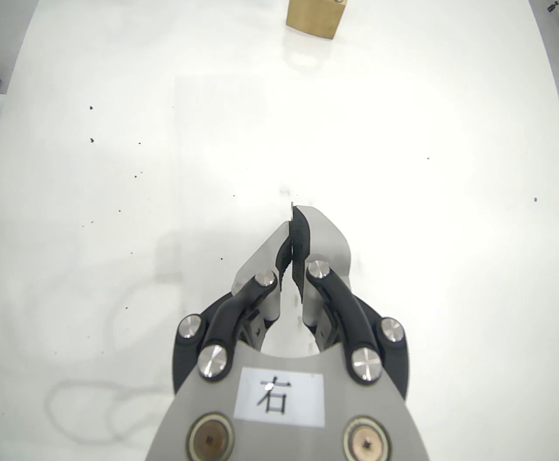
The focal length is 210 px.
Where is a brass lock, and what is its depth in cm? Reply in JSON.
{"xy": [314, 18], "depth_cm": 16.9}
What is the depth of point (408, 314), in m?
0.17
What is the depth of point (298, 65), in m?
0.18
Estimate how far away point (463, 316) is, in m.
0.17
